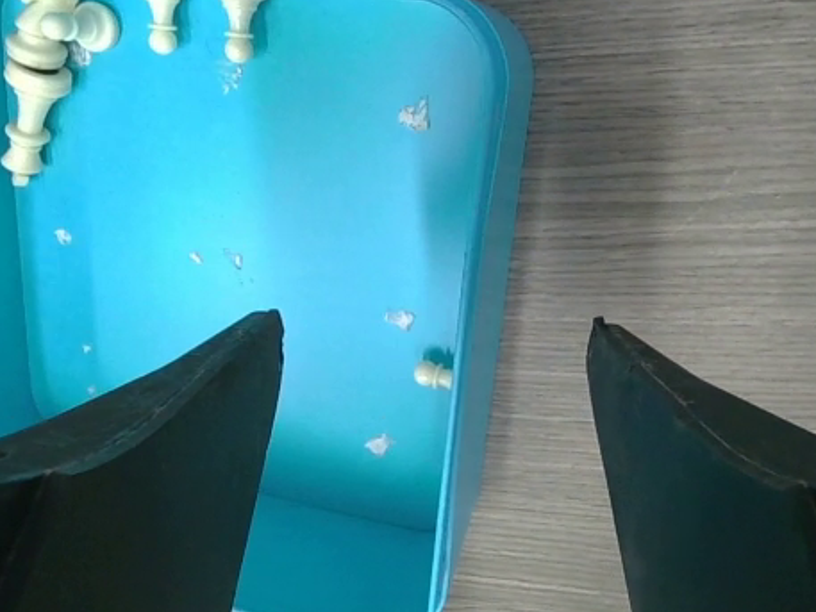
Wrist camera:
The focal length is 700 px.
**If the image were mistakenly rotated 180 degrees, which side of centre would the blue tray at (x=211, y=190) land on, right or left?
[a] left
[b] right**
[b] right

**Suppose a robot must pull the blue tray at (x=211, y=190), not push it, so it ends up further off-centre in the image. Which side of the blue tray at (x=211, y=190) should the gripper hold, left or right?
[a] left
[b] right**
[a] left

